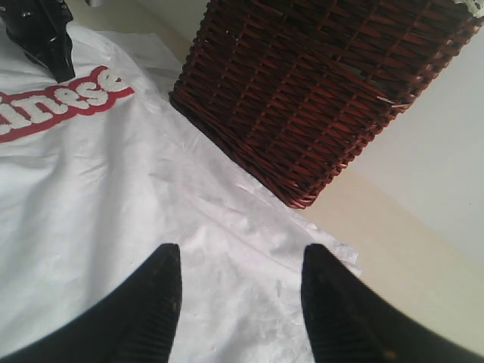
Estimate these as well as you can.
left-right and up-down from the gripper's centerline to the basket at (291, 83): Right 0.068 m, then up 0.007 m
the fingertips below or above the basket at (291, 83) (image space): Below
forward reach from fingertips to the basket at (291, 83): 0.365 m
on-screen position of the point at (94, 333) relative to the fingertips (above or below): Below
